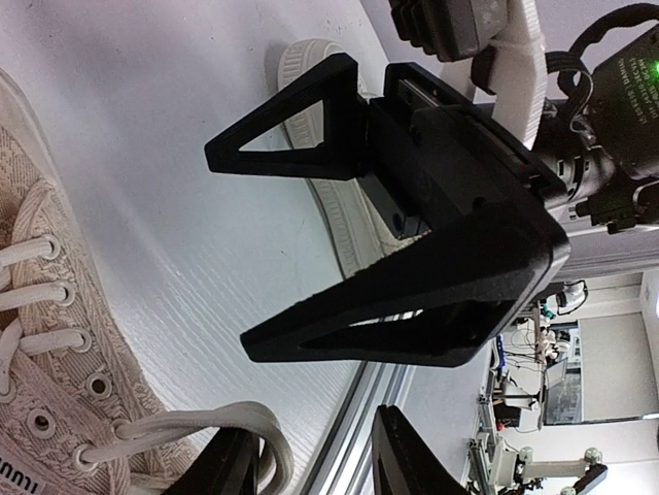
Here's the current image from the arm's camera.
Query: I'm trying to figure out if pixel <614, 105> or pixel <445, 456> is closer to the camera. Which?
Result: pixel <614, 105>
Query: So how far is pixel <614, 105> from pixel <385, 97>? Answer in centimeters.
Result: approximately 10.5 cm
Query: How far is pixel <557, 211> located from pixel <622, 306>? Answer in centimeters.
Result: approximately 488.8 cm
Query: Pixel <266, 355> — depth? Answer in centimeters.
Result: approximately 9.4 cm
Query: distance camera pixel <557, 211>
Answer in centimeters.
Result: approximately 9.0 cm
Query: Tell me the distance from the viewpoint to pixel <513, 239>. Answer in centimeters.
Result: approximately 7.7 cm
Query: In the actual world, pixel <445, 456> is how far from pixel <266, 355>? Answer in centimeters.
Result: approximately 57.8 cm
Query: is pixel <622, 306> closer than 100 cm to the camera
Result: no
